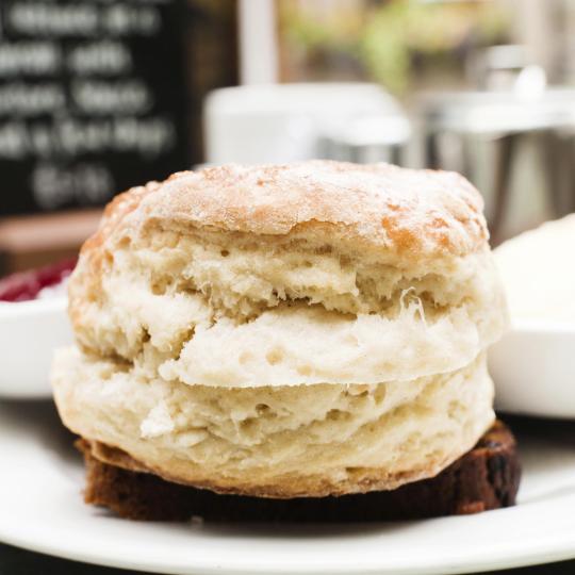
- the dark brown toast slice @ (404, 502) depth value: 0.254 metres.
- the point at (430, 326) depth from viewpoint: 0.241 metres.
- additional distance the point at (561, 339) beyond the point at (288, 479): 0.038 metres.
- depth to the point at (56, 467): 0.286 metres.
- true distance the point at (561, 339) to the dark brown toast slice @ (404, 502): 0.051 metres.
